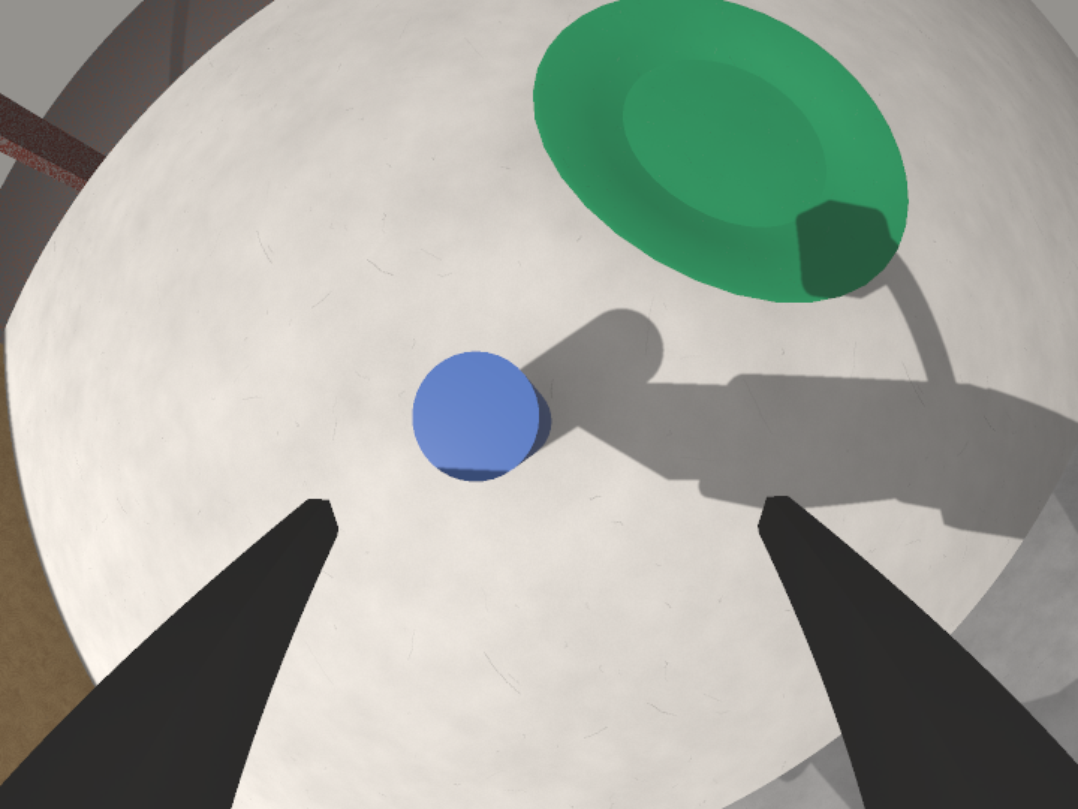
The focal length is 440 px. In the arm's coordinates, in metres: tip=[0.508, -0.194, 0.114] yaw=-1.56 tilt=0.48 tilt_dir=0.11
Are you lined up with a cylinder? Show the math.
Cylinder: at (479, 417)
Spot straight below the gripper: (558, 478)
Error right in the picture ~ -0.017 m
Error up in the picture ~ 0.022 m
Picture right, in the arm's axes = (cos(yaw), sin(yaw)) = (cos(-1.56), sin(-1.56)) = (0.011, -1.000)
Picture up, in the arm's axes = (-sin(yaw), cos(yaw)) = (1.000, 0.011)
Move = error right * picture right + error up * picture up = -0.017 * (0.011, -1.000) + 0.022 * (1.000, 0.011) = (0.022, 0.017) m
Goal = tip + move = (0.508, -0.194) + (0.022, 0.017) = (0.530, -0.177) m
Distance to move = sqrt(0.022**2 + 0.017**2) = 0.028 m
Lined up (within 0.02 m)? 0.028 >= 0.02, so no
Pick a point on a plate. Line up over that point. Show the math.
Plate: at (723, 147)
Spot straight below the gripper: (558, 478)
Error right in the picture ~ 0.081 m
Error up in the picture ~ 0.150 m
Picture right, in the arm's axes = (cos(yaw), sin(yaw)) = (cos(-1.56), sin(-1.56)) = (0.011, -1.000)
Picture up, in the arm's axes = (-sin(yaw), cos(yaw)) = (1.000, 0.011)
Move = error right * picture right + error up * picture up = 0.081 * (0.011, -1.000) + 0.150 * (1.000, 0.011) = (0.151, -0.079) m
Goal = tip + move = (0.508, -0.194) + (0.151, -0.079) = (0.659, -0.273) m
Distance to move = sqrt(0.151**2 + (-0.079)**2) = 0.170 m
Lined up before the move (within 0.02 m)? 0.170 >= 0.02, so no
